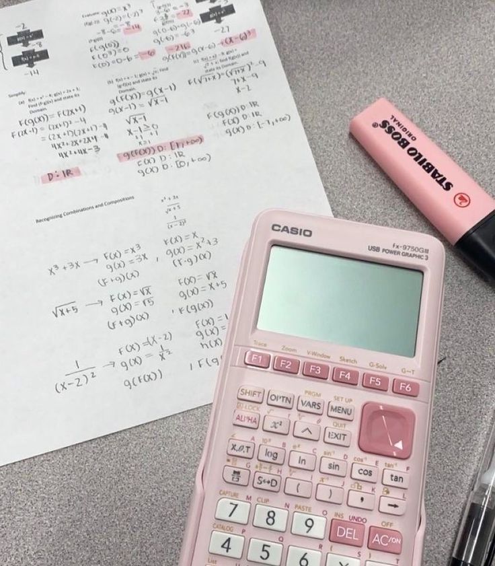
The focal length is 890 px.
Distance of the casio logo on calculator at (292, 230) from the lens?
374 mm
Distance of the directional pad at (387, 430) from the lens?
349 mm
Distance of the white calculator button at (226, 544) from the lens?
336 mm
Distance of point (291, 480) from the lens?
344 mm
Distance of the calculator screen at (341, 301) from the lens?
370 mm
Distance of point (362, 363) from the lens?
358 mm
